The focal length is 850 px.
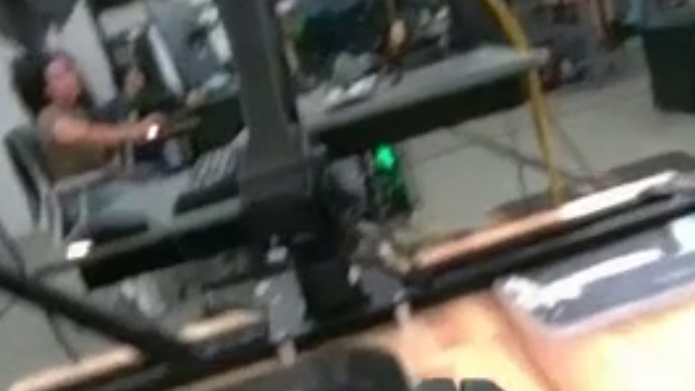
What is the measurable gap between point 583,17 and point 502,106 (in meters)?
4.376

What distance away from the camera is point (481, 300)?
73.3 cm

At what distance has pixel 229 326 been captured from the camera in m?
0.832

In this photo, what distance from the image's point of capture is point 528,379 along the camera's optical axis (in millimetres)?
563

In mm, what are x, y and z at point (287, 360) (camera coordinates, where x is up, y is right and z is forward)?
(-144, -51, 725)

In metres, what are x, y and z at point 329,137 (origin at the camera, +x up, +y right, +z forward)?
(0.076, -0.023, 1.163)

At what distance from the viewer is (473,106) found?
117.4 cm

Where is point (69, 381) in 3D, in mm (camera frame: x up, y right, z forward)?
(-177, -261, 795)

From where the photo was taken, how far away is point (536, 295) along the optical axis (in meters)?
0.688

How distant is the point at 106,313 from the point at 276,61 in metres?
0.266

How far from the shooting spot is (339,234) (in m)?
0.757

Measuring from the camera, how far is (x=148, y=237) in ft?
3.894

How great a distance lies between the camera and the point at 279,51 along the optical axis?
2.484 ft

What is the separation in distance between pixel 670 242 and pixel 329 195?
0.296 m

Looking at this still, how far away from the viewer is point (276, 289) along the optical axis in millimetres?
869
